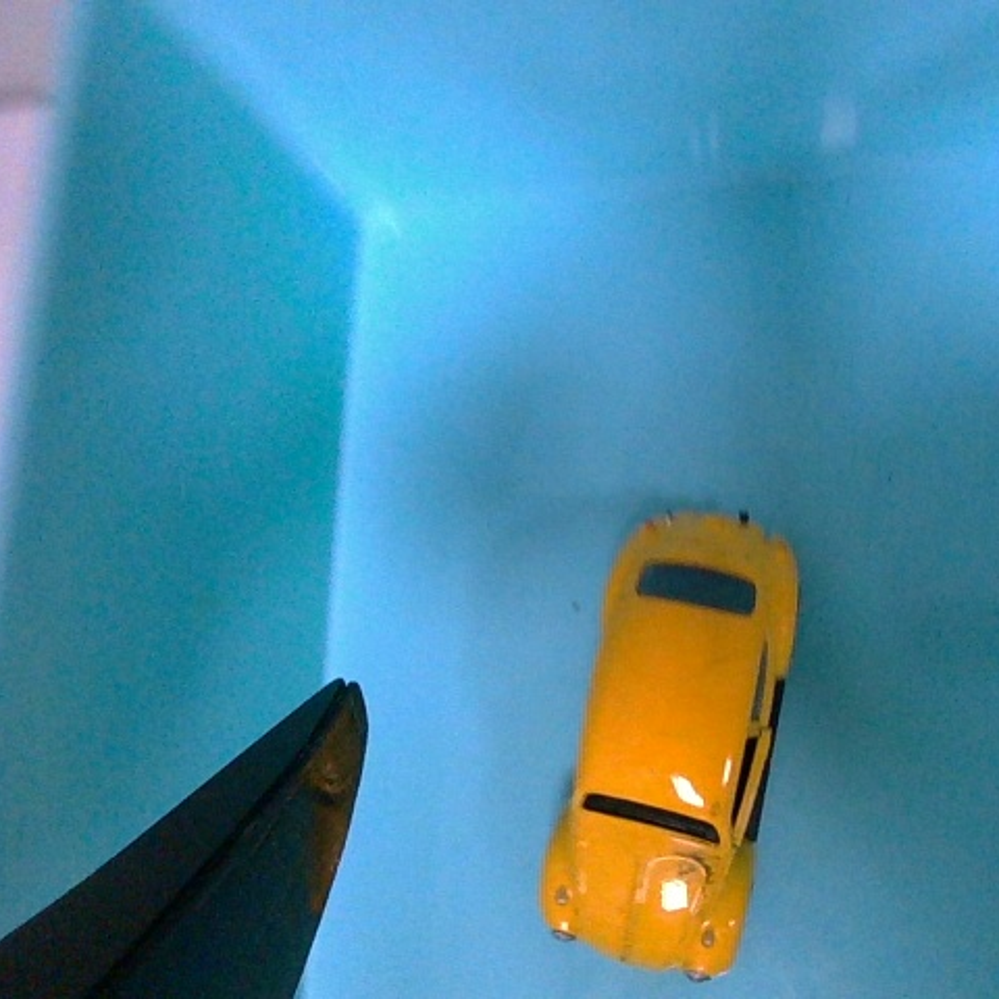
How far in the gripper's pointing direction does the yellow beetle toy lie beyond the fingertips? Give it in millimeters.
48 mm
